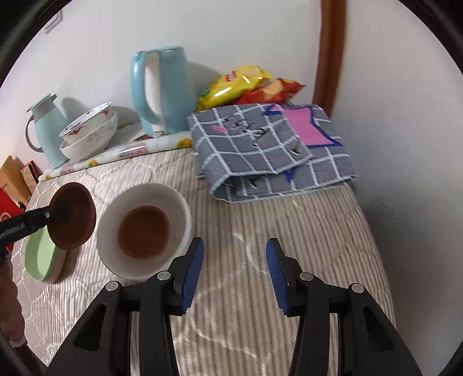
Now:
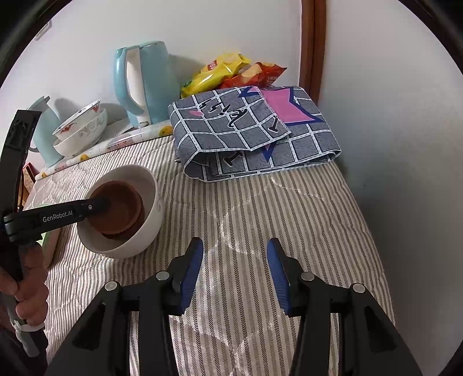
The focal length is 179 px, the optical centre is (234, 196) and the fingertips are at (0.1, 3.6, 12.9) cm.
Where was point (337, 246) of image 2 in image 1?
[351, 266]
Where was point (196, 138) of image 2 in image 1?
[225, 159]
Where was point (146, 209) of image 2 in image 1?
[172, 231]
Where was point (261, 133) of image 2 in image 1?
[284, 154]
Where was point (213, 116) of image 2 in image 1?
[236, 133]
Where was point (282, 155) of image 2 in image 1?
[303, 178]
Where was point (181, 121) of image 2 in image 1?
[205, 138]
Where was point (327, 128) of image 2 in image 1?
[344, 152]
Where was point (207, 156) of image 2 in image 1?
[233, 177]
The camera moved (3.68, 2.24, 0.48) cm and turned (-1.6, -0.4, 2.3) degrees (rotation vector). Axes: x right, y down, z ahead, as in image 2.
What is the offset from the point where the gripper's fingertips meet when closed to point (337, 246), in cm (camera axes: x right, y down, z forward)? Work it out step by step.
Same point in image 1: (351, 266)
Lens distortion: too large to triangulate
Depth by eye ≈ 18.6 cm
Right of the camera ≈ 12.5 cm
Down from the camera ≈ 6.0 cm
From the fingertips = (right, down, depth) − fingertips = (12.5, 6.0, 18.6) − (0.1, 3.6, 12.9) = (12.4, 2.4, 5.7) cm
Between the fingers? no
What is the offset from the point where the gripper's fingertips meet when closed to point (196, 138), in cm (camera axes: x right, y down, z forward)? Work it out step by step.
Same point in image 1: (225, 159)
Lens distortion: small
Corrected for the turn = (225, 159) rotated by (1.6, 0.4, -2.3) degrees = (225, 154)
Shift in x = 225 − 196 = 29 px
Pixels from centre = 225 − 234 = -9 px
Depth = (focal length × move right − pixels from centre × move ahead) / shift = (179 × 3.68 − (-9) × 0.48) / 29 = (658.72 − (-4.32)) / 29 = 663.04 / 29 = 22.9 cm
Right of the camera ≈ -5.1 cm
Down from the camera ≈ -8.0 cm
From the fingertips = (right, down, depth) − fingertips = (-5.1, -8.0, 22.9) − (0.1, 3.6, 12.9) = (-5.2, -11.6, 10.0) cm
Between the fingers? no
